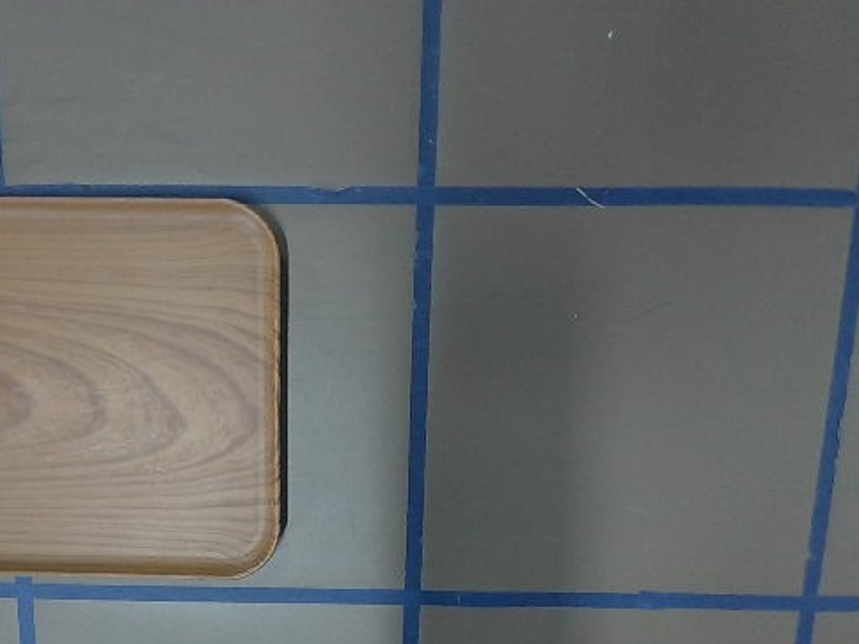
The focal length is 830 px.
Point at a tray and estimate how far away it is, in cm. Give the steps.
Pixel: (22, 380)
Opposite edges: (17, 571), (21, 199)
Size in pixels = sqrt((21 - 17)^2 + (571 - 199)^2) = 372 px
Physical size ≈ 22.2 cm
Depth = focal length * physical size / size in pixels = 830 * 22.2 / 372 = 49.5 cm
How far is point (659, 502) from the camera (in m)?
0.492
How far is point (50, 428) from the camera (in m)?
0.491
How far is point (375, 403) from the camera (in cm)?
48.5
